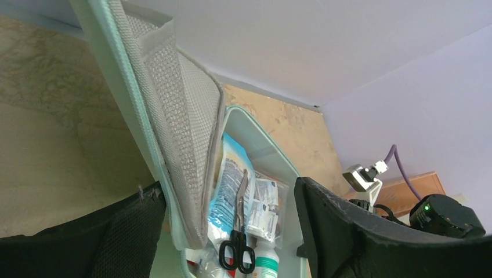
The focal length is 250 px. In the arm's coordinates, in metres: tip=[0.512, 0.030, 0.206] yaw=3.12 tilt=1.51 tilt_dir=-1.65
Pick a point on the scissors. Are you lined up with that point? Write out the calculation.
Scissors: at (236, 243)
Spot straight below the gripper: (105, 242)
Gap right in the picture ~ 0.135 m
Gap up in the picture ~ 0.018 m
Picture right, in the arm's axes = (cos(yaw), sin(yaw)) = (cos(3.12), sin(3.12)) = (-1.000, 0.022)
Picture up, in the arm's axes = (-sin(yaw), cos(yaw)) = (-0.022, -1.000)
Move = gap right * picture right + gap up * picture up = 0.135 * (-1.000, 0.022) + 0.018 * (-0.022, -1.000) = (-0.135, -0.015) m
New position = tip + move = (0.512, 0.030) + (-0.135, -0.015) = (0.377, 0.015) m
Length of the move = sqrt((-0.135)**2 + (-0.015)**2) = 0.136 m
Lined up (within 0.02 m)? 0.136 >= 0.02, so no
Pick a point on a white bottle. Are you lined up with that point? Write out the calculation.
White bottle: at (267, 257)
Spot straight below the gripper: (105, 242)
Gap right in the picture ~ 0.207 m
Gap up in the picture ~ 0.014 m, ignoring height (the point only appears below the landing spot because of the viewpoint)
Picture right, in the arm's axes = (cos(yaw), sin(yaw)) = (cos(3.12), sin(3.12)) = (-1.000, 0.022)
Picture up, in the arm's axes = (-sin(yaw), cos(yaw)) = (-0.022, -1.000)
Move = gap right * picture right + gap up * picture up = 0.207 * (-1.000, 0.022) + 0.014 * (-0.022, -1.000) = (-0.207, -0.009) m
New position = tip + move = (0.512, 0.030) + (-0.207, -0.009) = (0.305, 0.021) m
Length of the move = sqrt((-0.207)**2 + (-0.009)**2) = 0.207 m
Lined up (within 0.02 m)? 0.207 >= 0.02, so no
